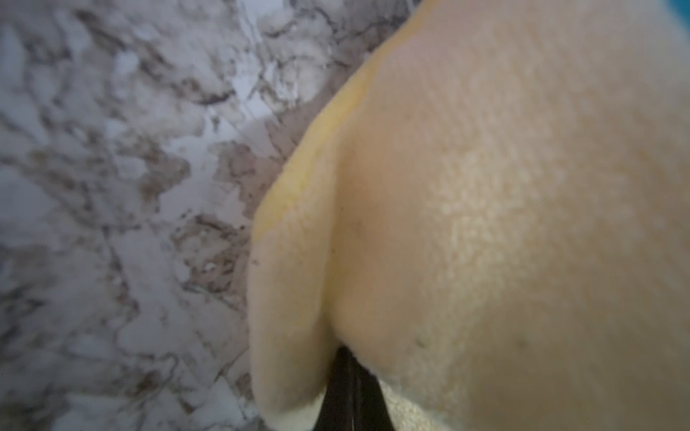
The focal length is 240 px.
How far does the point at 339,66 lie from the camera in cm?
7.3

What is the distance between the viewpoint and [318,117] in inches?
2.74

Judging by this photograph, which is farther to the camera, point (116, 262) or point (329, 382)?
point (329, 382)

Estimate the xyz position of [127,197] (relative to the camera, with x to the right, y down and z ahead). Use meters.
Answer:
(-0.048, -0.005, 0.052)

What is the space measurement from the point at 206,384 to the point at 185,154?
6.0 centimetres

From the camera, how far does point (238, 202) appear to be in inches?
2.56

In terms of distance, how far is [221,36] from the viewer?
0.183ft

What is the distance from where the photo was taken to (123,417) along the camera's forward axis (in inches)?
2.36

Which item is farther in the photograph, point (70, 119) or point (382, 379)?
point (382, 379)

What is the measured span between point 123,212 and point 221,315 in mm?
34

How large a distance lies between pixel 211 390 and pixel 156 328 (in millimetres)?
25

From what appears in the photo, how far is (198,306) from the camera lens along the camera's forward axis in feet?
0.21

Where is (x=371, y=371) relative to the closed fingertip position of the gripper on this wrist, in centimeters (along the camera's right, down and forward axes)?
(0.7, -0.8, -2.3)

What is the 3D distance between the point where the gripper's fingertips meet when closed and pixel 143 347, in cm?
6.5

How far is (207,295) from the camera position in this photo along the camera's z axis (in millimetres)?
65

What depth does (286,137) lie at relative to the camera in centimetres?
6.8

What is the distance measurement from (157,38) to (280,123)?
29 millimetres

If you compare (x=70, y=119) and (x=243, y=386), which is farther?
(x=243, y=386)

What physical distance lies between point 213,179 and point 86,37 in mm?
31

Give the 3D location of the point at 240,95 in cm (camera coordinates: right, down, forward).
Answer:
(-2.7, -2.9, 6.0)

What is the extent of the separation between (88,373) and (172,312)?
0.02m

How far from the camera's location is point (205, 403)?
0.229 ft

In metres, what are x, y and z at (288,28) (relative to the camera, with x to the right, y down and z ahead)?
(-0.016, -0.047, 0.063)
